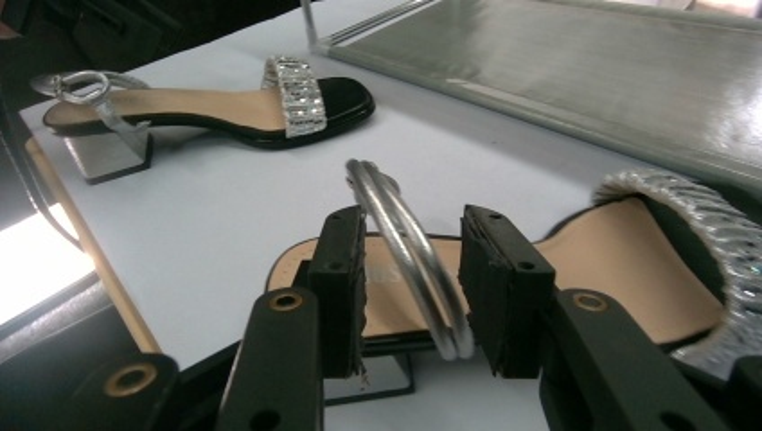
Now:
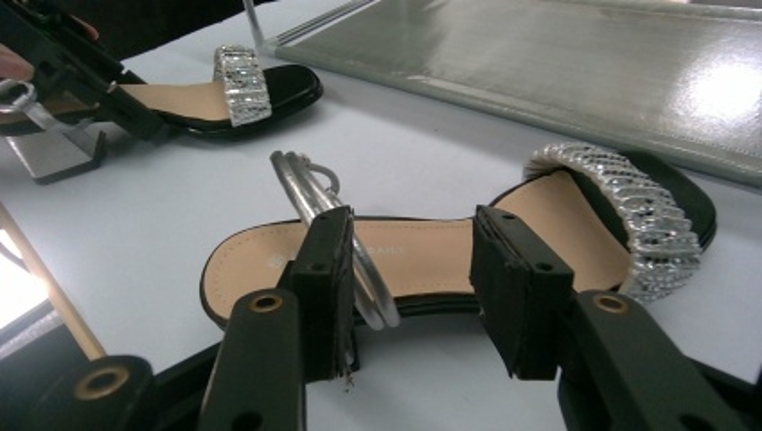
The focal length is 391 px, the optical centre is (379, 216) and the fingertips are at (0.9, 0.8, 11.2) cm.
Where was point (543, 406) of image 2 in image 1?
out of view
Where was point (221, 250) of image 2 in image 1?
[285, 259]
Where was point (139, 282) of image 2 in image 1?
[192, 279]
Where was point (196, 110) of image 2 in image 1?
[250, 119]
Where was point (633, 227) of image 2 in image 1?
[731, 271]
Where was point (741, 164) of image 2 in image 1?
out of view
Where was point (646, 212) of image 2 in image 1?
[747, 257]
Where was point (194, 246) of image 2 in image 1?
[248, 247]
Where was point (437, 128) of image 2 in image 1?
[495, 141]
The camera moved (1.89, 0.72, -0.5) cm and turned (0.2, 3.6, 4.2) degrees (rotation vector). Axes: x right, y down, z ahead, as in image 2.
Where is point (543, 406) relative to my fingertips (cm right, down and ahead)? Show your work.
Same point in image 1: out of view, so can't triangulate
Depth by eye ≈ 15.5 cm
Right of the camera = (x - centre x) · depth / focal length = (543 - 379) · 15.5 / 391 = 6.5 cm
Down from the camera = (y - centre y) · depth / focal length = (406 - 216) · 15.5 / 391 = 7.5 cm
Offset = (right, down, depth) - fingertips = (6.5, 7.5, 15.5) - (0.9, 0.8, 11.2) = (5.6, 6.7, 4.3) cm
Would closing now pinch that exact spot? no
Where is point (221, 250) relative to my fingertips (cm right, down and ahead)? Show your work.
Same point in image 1: (285, 259)
Lens distortion: small
Without the rotation = (285, 259) rotated by (-0.2, -3.6, -4.2) degrees = (262, 269)
Shift in x = 262 - 221 = 41 px
Pixels from centre = 262 - 379 = -117 px
Depth = (focal length · move right - pixels from centre · move ahead) / shift = (391 · 1.89 - (-117) · (-0.5)) / 41 = (738.99 - 58.5) / 41 = 680.49 / 41 = 16.6 cm
Right of the camera = (x - centre x) · depth / focal length = (221 - 379) · 16.6 / 391 = -6.7 cm
Down from the camera = (y - centre y) · depth / focal length = (250 - 216) · 16.6 / 391 = 1.4 cm
Offset = (right, down, depth) - fingertips = (-6.7, 1.4, 16.6) - (0.9, 0.8, 11.2) = (-7.6, 0.6, 5.4) cm
Would closing now pinch that exact spot? no
